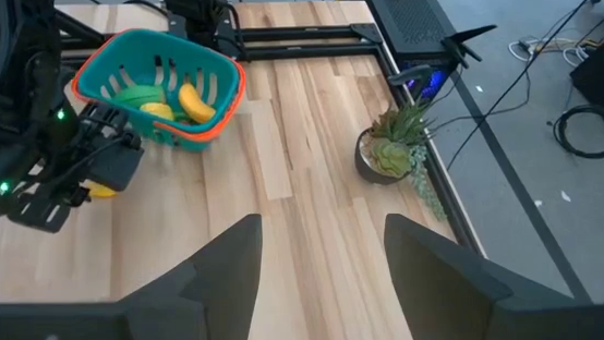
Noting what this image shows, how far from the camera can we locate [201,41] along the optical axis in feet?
2.126

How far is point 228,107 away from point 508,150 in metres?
1.841

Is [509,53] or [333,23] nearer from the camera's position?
[333,23]

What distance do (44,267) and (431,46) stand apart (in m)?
1.108

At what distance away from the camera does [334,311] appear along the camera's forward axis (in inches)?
19.87

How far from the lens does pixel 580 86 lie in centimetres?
225.3

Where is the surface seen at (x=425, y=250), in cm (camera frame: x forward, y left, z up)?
(8.1, -2.8, -1.8)

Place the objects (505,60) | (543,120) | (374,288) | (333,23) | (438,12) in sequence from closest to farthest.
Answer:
(374,288) → (333,23) → (438,12) → (543,120) → (505,60)

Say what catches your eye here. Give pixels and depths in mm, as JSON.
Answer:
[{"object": "rounded yellow lemon", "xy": [156, 109], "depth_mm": 561}, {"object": "curved yellow banana", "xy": [196, 102], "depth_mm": 552}, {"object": "basket", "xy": [123, 53], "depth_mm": 571}]

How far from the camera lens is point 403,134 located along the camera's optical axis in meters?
0.567

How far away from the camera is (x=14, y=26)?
0.272 metres

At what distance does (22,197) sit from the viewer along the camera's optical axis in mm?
374

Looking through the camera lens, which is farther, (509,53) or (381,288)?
(509,53)

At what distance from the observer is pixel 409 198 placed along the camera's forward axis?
0.617m

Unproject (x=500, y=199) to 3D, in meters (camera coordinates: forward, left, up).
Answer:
(1.743, -0.973, -0.146)

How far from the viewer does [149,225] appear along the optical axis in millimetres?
516

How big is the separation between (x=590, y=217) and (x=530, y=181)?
32.5cm

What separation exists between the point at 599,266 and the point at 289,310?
6.015 ft
